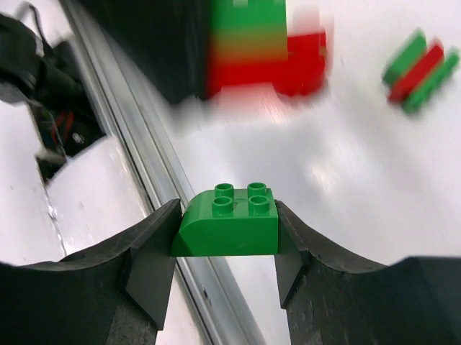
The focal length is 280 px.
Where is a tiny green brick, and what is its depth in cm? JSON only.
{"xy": [227, 222], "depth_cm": 11.7}
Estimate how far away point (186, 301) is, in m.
0.34
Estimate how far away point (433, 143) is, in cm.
29.7
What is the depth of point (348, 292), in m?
0.05
